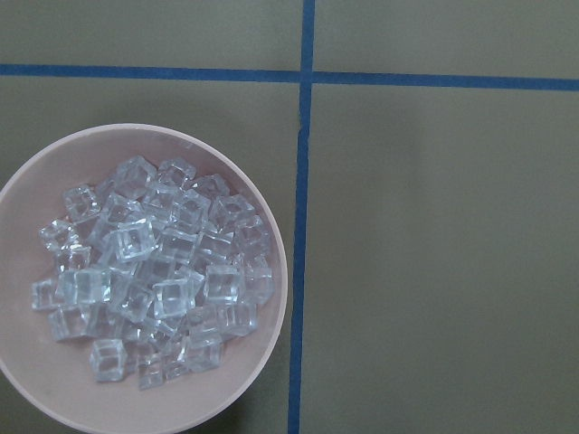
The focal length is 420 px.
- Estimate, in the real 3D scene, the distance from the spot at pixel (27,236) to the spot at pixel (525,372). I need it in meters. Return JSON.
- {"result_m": 0.411}
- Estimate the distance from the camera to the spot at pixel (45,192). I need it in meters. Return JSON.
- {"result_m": 0.295}
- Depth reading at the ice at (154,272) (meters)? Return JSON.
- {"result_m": 0.305}
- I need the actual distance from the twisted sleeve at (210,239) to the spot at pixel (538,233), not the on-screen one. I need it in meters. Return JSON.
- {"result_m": null}
